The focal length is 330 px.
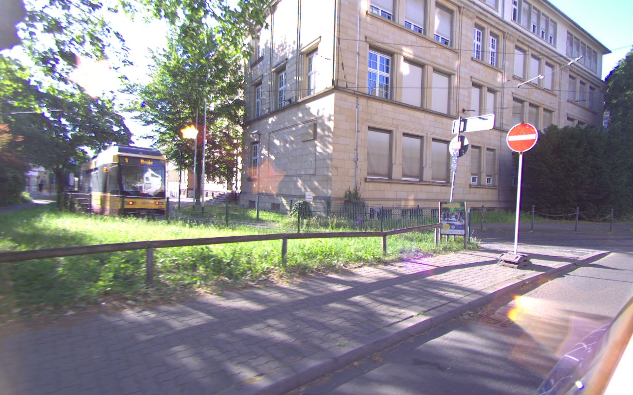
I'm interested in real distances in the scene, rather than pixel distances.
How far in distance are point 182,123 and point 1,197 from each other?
1118cm

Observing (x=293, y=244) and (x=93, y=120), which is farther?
(x=93, y=120)

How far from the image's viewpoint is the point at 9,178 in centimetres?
2230

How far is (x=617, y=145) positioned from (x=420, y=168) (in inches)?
473

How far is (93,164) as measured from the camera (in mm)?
17620

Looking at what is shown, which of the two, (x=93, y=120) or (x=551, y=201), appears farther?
(x=93, y=120)

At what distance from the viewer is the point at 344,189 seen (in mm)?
15625

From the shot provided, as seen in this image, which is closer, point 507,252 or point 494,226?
point 507,252

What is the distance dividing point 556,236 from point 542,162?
9.51 meters

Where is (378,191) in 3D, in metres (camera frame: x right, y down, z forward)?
(3.41, -0.10, 16.86)

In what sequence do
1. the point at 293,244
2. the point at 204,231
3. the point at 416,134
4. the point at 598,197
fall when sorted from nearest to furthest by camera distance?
the point at 293,244 → the point at 204,231 → the point at 416,134 → the point at 598,197

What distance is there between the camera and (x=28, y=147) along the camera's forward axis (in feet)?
88.8

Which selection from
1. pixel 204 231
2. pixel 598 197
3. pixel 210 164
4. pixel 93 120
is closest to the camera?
pixel 204 231

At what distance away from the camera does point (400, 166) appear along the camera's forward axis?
17686mm

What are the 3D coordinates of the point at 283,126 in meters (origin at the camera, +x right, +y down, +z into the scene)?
(-1.70, -3.86, 19.40)

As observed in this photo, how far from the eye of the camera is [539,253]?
8.40 meters

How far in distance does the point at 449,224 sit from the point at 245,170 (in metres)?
17.9

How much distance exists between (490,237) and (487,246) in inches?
119

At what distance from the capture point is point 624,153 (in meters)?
19.4

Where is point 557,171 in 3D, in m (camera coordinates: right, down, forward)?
(15.06, -1.32, 20.08)

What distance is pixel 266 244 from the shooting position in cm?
730

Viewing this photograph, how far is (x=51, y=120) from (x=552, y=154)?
4082 centimetres

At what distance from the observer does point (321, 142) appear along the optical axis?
1602cm
